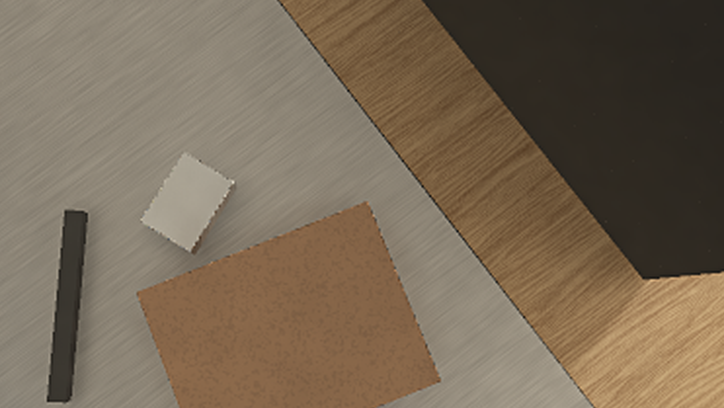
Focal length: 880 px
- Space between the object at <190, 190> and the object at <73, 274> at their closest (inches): 2 inches
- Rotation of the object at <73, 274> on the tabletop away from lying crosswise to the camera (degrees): 87 deg
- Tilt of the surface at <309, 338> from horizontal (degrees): 0 deg
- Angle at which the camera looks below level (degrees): 82 deg
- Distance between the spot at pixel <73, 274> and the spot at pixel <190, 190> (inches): 5 inches
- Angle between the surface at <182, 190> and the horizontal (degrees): 0 deg
